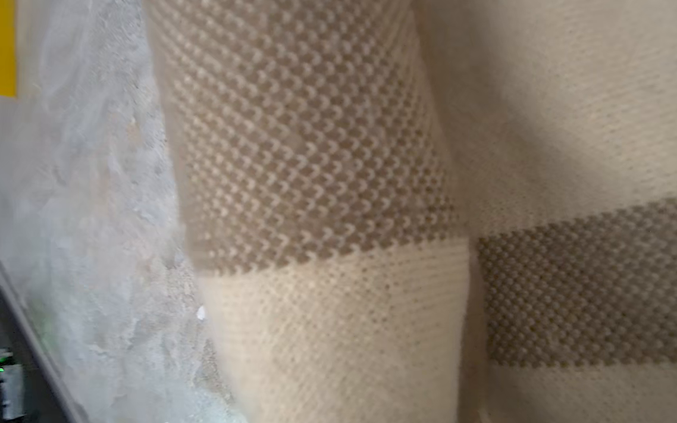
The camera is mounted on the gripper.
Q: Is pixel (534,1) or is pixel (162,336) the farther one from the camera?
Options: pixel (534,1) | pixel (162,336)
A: pixel (162,336)
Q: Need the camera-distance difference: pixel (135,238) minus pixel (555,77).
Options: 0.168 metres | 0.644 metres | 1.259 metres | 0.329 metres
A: 0.168 metres
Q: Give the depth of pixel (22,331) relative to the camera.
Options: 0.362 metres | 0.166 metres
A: 0.362 metres
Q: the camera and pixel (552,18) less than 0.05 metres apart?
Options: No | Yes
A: No
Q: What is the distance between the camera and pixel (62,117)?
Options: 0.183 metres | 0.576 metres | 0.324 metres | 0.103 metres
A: 0.324 metres
